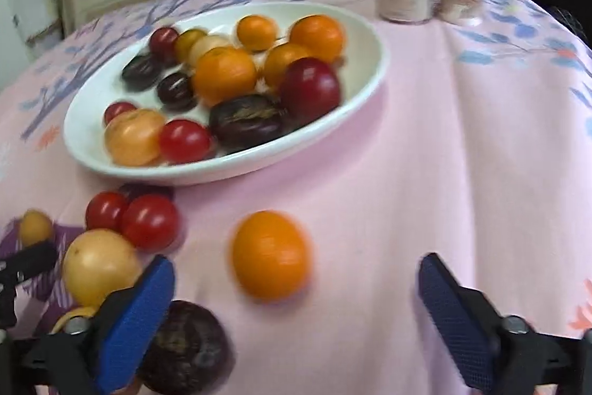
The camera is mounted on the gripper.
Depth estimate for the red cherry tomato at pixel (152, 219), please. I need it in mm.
about 146 millimeters
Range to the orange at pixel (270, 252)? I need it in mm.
about 121 millimeters
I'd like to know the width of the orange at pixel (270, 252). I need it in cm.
about 3.2 centimeters
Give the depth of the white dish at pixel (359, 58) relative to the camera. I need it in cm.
about 24.2 centimeters
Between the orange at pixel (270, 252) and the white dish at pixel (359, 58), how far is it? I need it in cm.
about 17.8 centimeters
